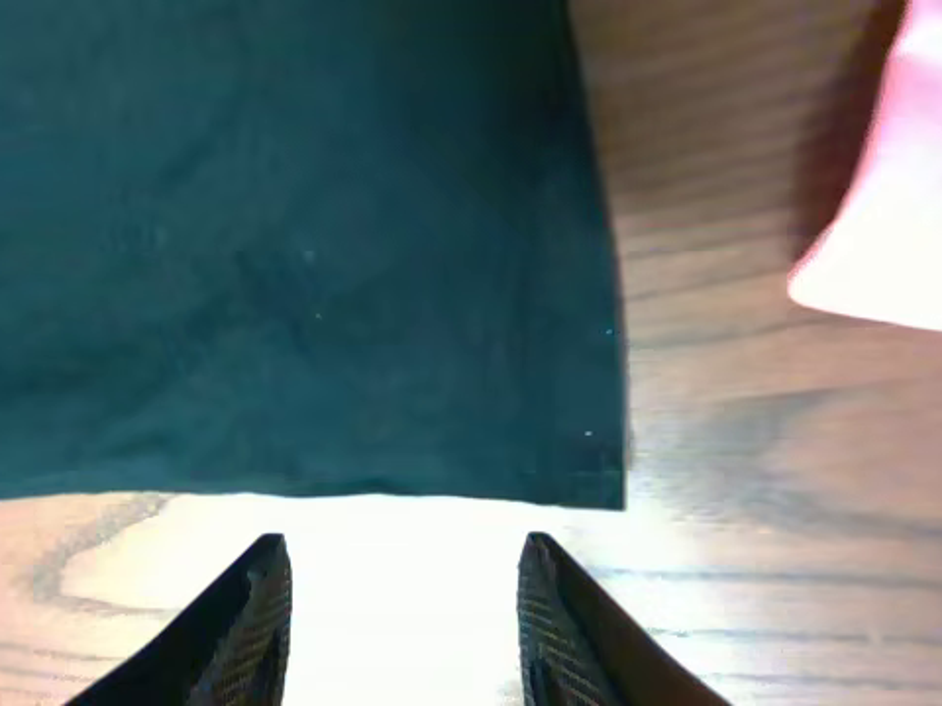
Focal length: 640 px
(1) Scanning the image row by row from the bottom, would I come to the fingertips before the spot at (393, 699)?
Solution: no
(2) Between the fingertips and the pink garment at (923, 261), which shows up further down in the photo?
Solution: the fingertips
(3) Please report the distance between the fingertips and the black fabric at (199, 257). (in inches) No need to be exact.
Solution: 5 inches
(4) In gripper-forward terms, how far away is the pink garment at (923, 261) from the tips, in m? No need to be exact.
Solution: 0.05 metres
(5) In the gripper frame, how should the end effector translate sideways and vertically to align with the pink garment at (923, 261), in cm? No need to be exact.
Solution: right: 10 centimetres; up: 4 centimetres
